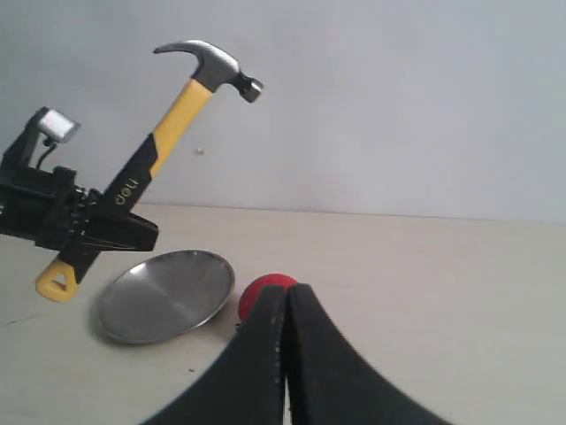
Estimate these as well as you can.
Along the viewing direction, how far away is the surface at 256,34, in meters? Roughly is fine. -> About 0.70 meters
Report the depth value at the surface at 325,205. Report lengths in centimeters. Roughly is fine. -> About 83 centimeters
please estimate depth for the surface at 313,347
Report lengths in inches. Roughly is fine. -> About 3 inches
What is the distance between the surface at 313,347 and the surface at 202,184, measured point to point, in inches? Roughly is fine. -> About 33 inches
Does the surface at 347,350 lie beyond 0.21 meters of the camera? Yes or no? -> No
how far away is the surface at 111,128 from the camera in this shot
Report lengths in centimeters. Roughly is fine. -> About 90 centimeters
